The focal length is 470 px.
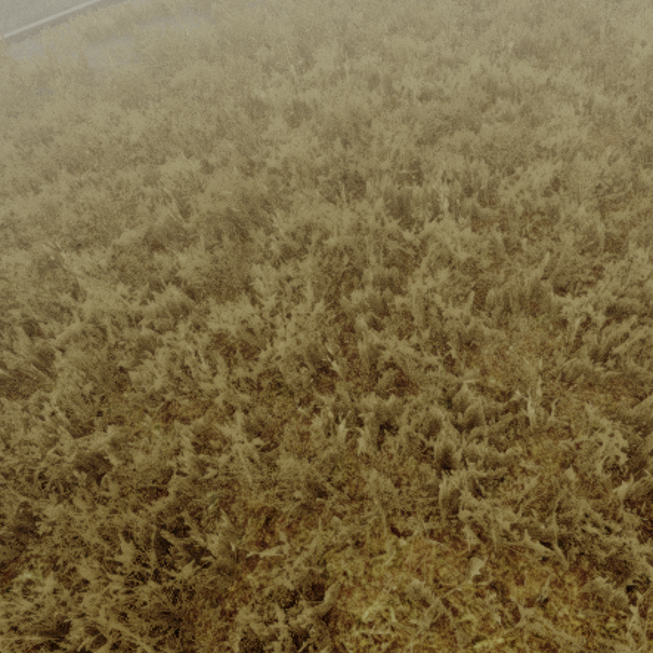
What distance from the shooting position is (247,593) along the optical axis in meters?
2.98

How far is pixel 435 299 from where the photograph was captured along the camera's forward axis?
3442 mm

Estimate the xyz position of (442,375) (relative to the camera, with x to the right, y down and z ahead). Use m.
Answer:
(0.82, 0.35, 3.25)

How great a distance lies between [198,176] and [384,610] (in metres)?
4.52

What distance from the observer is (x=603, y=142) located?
4752 mm

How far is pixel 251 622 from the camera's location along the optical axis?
2.53 meters

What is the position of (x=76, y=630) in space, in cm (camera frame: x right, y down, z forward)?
(-142, 174, 282)

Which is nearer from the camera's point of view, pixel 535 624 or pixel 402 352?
pixel 535 624

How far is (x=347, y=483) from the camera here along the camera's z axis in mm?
3244

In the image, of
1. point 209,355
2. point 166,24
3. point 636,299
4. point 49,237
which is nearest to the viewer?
point 636,299

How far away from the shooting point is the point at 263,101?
6.25m

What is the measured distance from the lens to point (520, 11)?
615 cm

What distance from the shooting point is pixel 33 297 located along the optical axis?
452 centimetres

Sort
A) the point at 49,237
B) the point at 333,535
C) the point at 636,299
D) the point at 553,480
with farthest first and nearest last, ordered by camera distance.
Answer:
the point at 49,237 → the point at 636,299 → the point at 333,535 → the point at 553,480

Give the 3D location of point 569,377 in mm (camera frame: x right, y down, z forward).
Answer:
(1747, 366, 3263)

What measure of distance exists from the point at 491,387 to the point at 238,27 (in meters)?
6.69

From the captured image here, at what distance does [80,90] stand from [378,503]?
7773 millimetres

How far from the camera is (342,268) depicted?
13.0ft

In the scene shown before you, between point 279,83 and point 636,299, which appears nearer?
point 636,299

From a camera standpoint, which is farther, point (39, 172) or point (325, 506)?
point (39, 172)

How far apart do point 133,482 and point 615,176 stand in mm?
4726

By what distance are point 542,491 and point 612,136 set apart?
3.93 m

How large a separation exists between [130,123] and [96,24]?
180 inches
